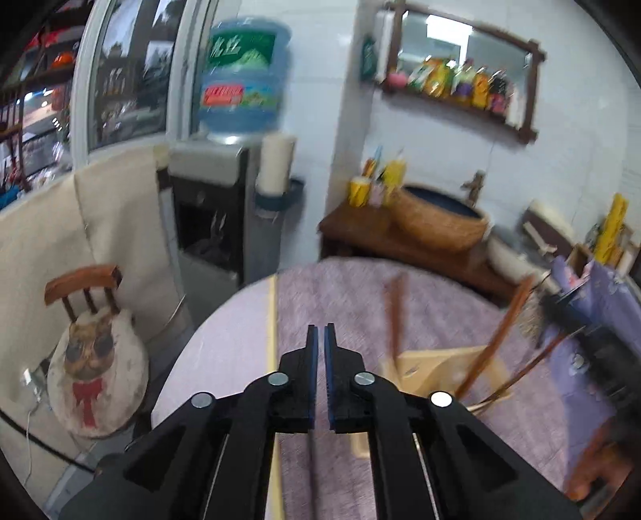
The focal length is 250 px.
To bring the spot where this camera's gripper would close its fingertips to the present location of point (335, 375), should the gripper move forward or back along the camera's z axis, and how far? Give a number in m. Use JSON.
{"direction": "back", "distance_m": 0.052}

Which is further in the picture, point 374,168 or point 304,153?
point 374,168

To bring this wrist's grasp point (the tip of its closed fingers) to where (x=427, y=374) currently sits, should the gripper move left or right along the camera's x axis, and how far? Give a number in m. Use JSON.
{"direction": "right", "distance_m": 0.116}

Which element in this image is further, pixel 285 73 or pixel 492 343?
pixel 285 73

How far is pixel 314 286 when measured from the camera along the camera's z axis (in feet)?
1.703

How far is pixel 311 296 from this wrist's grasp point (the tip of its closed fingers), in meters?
0.361

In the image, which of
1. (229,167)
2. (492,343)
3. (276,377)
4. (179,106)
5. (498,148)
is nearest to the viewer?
(276,377)

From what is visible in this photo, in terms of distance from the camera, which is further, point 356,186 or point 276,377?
point 356,186

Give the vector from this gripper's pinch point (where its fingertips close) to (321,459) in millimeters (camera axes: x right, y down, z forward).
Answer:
(1, 201, 106)

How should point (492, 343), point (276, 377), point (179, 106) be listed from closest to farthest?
point (276, 377), point (492, 343), point (179, 106)

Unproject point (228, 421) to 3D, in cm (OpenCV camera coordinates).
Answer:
(-2.9, 4.8, 6.3)

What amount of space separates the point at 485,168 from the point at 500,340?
99.3 centimetres

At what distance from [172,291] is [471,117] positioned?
4.872 feet

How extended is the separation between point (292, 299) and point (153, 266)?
2.049 ft

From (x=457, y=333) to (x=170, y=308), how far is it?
1.026 metres

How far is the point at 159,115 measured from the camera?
0.583 meters

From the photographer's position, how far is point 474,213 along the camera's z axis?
2.646 ft

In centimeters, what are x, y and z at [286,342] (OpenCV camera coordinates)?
(-5.6, 12.1, 38.7)

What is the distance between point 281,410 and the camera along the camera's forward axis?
65 mm

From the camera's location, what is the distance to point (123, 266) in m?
0.613

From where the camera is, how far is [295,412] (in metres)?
0.064

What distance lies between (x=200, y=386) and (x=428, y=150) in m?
1.147

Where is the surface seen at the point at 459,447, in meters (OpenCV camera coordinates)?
(0.035, 0.045, 0.042)

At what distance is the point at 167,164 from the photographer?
658 mm

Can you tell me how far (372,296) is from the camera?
0.520 m

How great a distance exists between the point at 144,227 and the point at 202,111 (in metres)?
0.419

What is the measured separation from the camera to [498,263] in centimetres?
66.9
